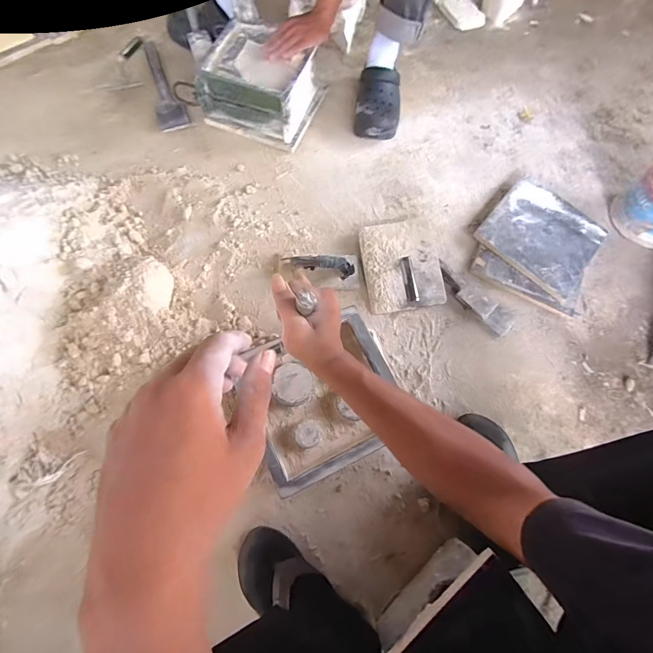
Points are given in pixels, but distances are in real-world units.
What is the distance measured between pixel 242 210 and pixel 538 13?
3.765 ft

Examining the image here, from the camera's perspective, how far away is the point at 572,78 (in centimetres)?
104.8

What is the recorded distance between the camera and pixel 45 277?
714mm

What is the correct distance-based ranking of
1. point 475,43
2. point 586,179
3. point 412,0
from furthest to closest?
1. point 475,43
2. point 586,179
3. point 412,0

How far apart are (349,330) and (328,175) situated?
17.41 inches

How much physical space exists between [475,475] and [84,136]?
1139 mm

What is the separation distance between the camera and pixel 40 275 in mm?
709

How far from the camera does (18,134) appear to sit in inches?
35.98

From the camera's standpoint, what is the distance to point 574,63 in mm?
1070

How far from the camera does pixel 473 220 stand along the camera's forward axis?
0.857 meters

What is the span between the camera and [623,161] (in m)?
0.964

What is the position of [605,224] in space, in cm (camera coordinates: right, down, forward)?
(68.9, -25.2, 88.2)

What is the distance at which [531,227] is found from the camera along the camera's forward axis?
83.3 cm

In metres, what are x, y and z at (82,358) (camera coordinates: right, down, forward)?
(-0.478, 0.063, 0.700)

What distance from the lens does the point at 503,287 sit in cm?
80.7

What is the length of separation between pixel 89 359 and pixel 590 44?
5.358 ft

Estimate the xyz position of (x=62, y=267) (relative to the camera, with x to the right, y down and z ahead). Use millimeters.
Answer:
(-537, -120, 727)

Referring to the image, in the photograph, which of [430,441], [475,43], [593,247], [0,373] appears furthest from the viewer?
[475,43]

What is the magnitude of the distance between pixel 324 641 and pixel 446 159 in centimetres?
100.7

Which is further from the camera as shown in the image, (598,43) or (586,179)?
(598,43)

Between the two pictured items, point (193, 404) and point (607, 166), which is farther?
point (607, 166)

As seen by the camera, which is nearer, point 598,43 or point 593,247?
point 593,247

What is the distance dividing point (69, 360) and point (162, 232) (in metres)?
0.334
